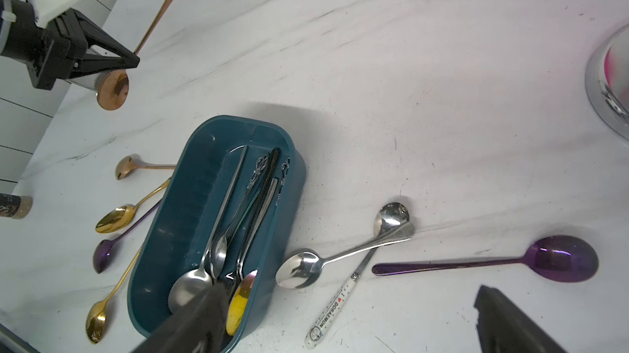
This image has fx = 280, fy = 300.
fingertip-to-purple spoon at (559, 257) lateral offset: right by 19.1 centimeters
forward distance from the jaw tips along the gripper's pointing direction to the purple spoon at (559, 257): 12.2 centimeters
